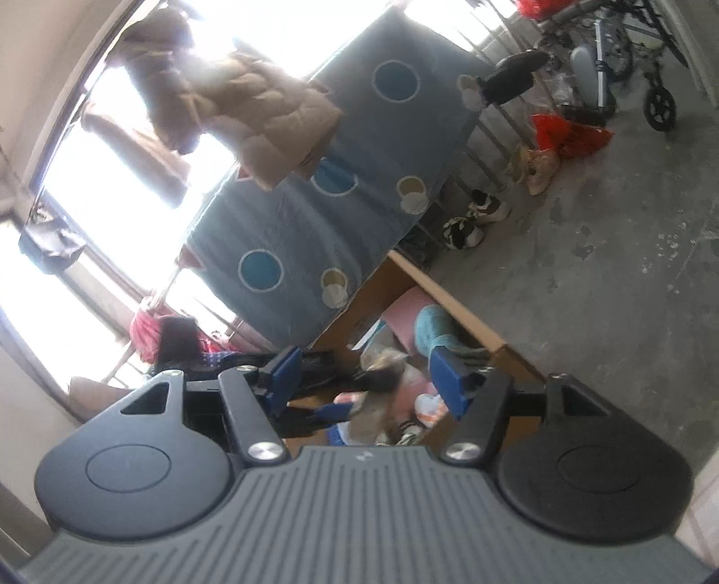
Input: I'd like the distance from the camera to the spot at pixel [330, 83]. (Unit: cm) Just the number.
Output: 131.6
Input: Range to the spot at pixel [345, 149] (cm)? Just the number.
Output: 143.0
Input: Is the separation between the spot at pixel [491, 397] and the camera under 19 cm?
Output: Yes
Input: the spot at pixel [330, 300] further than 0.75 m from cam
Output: Yes
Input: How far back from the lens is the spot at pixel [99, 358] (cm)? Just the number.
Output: 164.5
